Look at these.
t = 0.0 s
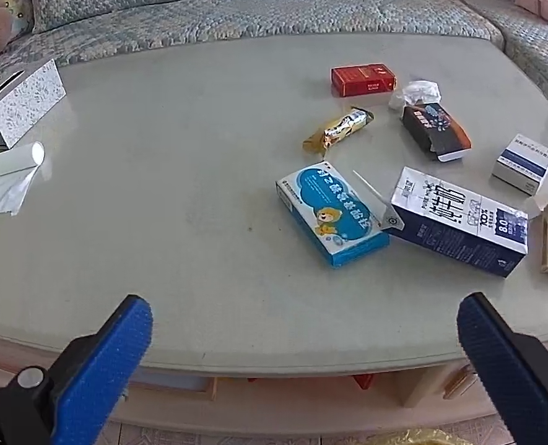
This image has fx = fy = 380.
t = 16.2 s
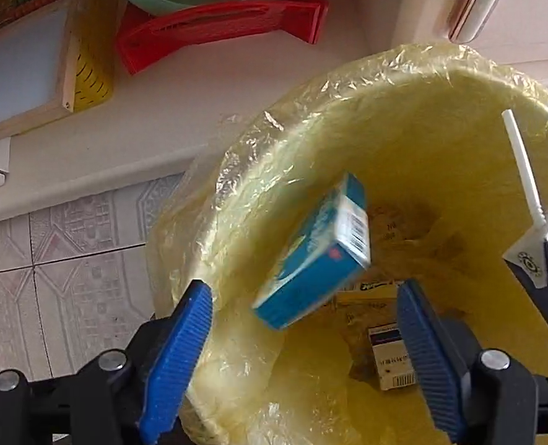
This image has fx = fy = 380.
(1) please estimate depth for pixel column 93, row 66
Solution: 34.1 cm.
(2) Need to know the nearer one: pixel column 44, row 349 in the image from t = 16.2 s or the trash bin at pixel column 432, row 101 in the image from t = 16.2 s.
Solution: The trash bin at pixel column 432, row 101 in the image from t = 16.2 s.
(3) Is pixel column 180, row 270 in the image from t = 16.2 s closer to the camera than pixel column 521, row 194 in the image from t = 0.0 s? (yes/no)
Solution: Yes.
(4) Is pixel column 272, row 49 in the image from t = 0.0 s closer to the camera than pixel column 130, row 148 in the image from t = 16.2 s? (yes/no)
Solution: No.
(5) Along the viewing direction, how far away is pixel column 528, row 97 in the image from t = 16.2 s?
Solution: 15.3 cm.
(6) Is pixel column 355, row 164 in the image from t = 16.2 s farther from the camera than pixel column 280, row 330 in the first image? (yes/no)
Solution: No.
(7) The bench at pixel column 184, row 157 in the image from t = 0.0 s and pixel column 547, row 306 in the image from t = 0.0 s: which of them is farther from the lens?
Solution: The bench at pixel column 184, row 157 in the image from t = 0.0 s.
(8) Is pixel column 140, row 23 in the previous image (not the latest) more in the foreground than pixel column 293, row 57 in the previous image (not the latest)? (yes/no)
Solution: No.
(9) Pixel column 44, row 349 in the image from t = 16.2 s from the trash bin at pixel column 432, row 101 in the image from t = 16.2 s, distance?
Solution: 58.6 cm.
